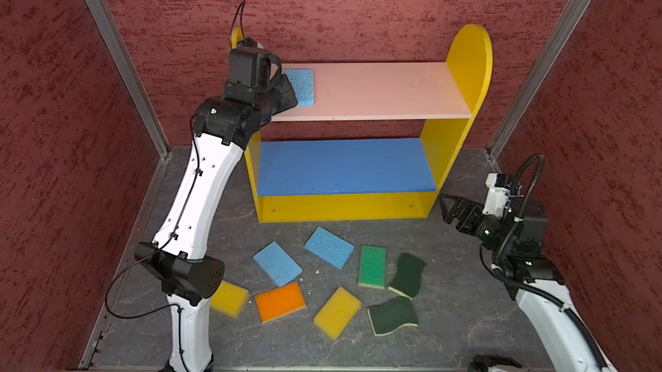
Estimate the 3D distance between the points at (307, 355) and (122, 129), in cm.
81.5
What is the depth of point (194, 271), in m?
0.484
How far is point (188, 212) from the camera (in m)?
0.495
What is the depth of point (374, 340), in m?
0.837
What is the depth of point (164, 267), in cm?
54.4
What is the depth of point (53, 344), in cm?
75.5
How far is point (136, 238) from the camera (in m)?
1.059
